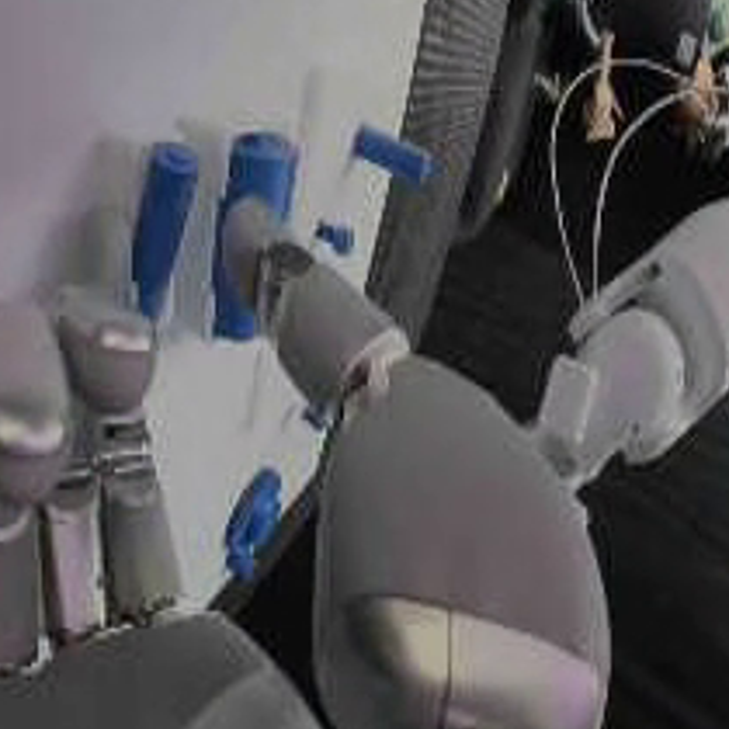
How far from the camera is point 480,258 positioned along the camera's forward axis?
85.58 inches

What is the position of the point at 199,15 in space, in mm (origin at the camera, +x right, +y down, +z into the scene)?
(-47, -91, 127)

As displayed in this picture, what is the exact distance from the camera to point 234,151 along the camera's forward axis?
14.2 centimetres

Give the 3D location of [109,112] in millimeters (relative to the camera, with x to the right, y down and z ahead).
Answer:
(-68, -59, 109)

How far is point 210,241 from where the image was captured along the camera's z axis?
177 mm

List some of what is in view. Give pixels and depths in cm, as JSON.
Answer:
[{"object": "blue cylinder", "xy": [258, 189], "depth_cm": 14.6}]

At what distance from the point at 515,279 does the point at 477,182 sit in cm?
77.2

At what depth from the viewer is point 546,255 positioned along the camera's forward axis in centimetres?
237.6

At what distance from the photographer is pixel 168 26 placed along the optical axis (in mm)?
117

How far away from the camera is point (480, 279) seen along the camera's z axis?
206.5 cm

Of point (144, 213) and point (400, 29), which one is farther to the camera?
point (400, 29)

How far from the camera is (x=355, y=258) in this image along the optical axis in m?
0.34

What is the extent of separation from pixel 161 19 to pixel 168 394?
4.91 inches

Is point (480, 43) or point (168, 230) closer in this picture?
point (168, 230)

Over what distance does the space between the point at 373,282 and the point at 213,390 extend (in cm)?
22.7

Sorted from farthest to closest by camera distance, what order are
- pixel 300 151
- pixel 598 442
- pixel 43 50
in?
pixel 598 442
pixel 300 151
pixel 43 50

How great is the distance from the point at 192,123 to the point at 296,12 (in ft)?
0.23

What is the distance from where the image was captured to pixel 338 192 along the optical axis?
26.1cm
